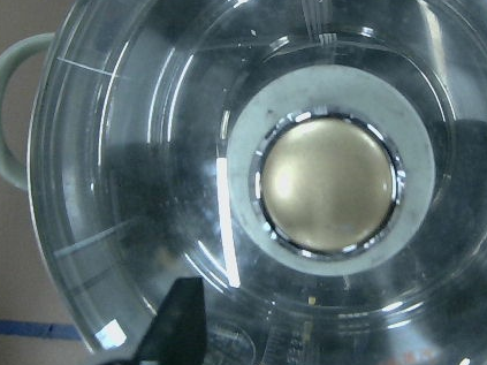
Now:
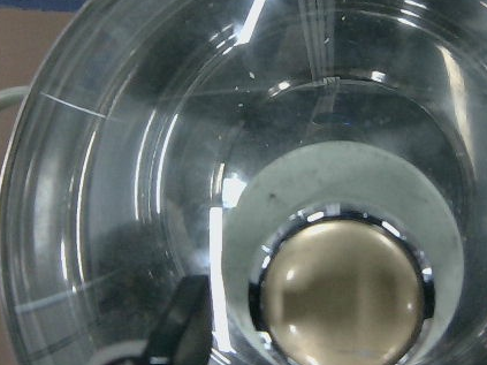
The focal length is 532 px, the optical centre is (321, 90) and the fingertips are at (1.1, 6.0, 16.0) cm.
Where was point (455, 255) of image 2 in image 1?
[426, 159]
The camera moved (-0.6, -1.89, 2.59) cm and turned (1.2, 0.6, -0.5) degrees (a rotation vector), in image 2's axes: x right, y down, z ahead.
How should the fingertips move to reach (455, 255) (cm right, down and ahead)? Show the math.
In image 1: (426, 159)
Lens distortion: small
Without the rotation = (426, 159) rotated by (-1.2, -0.6, 0.5) degrees = (420, 171)
Shift in y = 171 - 255 = -84 px
Pixels from centre = 171 - 90 = 81 px
Depth = (focal length · move down - pixels from centre · move ahead) / shift = (532 · (-1.89) - 81 · 2.59) / (-84) = (-1005.48 - 209.79) / (-84) = -1215.27 / (-84) = 14.5 cm
Right of the camera = (x - centre x) · depth / focal length = (455 - 321) · 14.5 / 532 = 3.7 cm
Down from the camera = (y - centre y) · depth / focal length = (255 - 90) · 14.5 / 532 = 4.5 cm
From the fingertips = (right, down, depth) - fingertips = (3.7, 4.5, 14.5) - (1.1, 6.0, 16.0) = (2.6, -1.5, -1.5) cm
Between the fingers? maybe
